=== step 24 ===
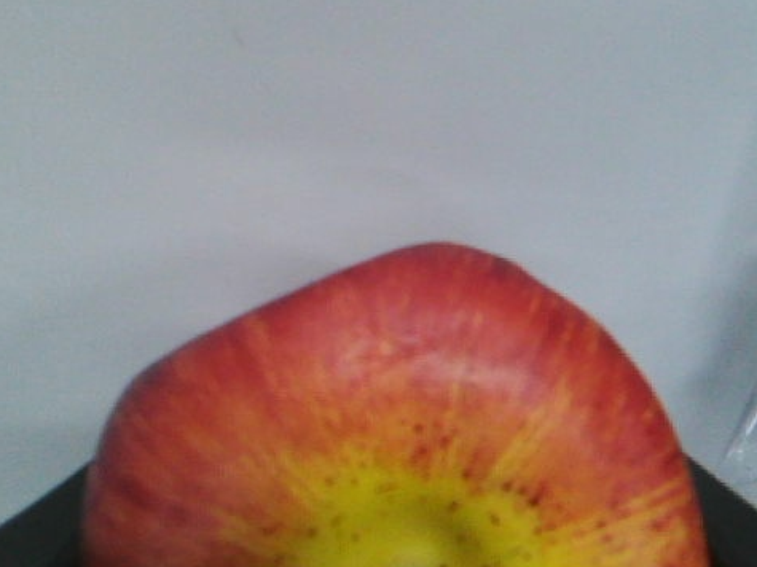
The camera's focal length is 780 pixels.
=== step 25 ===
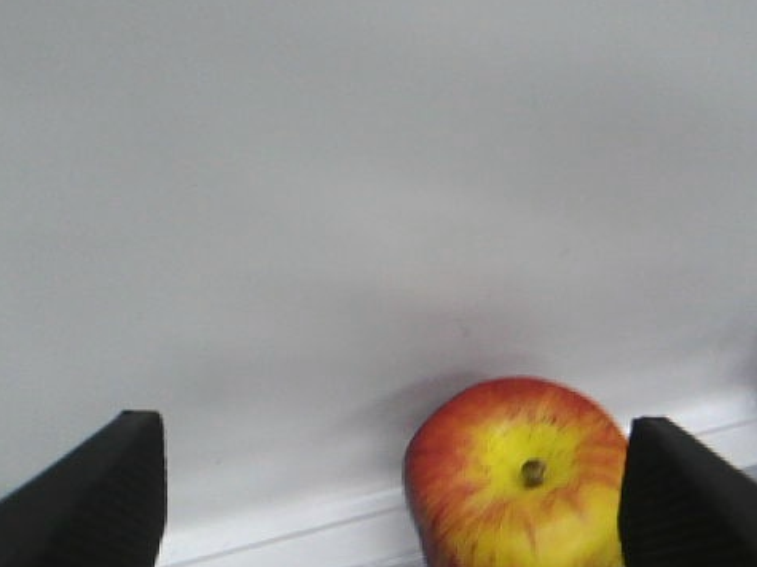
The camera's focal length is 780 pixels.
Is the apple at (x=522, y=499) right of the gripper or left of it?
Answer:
Right.
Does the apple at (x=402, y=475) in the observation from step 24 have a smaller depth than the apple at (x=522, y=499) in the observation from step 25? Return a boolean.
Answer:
True
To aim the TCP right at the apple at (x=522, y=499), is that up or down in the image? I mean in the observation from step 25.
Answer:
Down.
